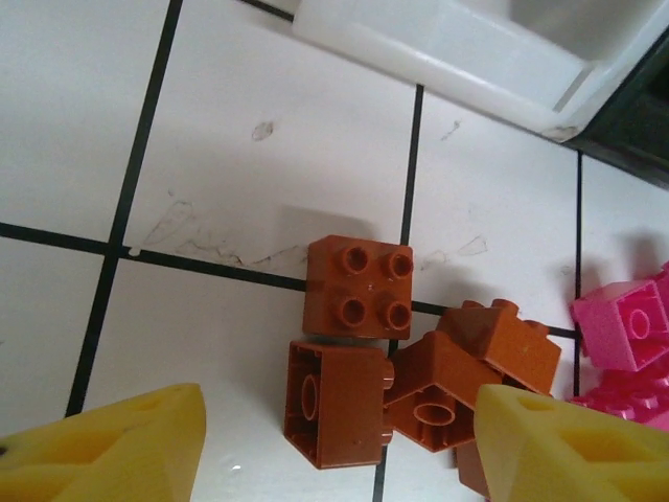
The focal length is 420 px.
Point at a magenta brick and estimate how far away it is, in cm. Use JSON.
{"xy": [621, 318], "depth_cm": 18.0}
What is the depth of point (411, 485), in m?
0.151
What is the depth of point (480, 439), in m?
0.091
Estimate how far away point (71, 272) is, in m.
0.118
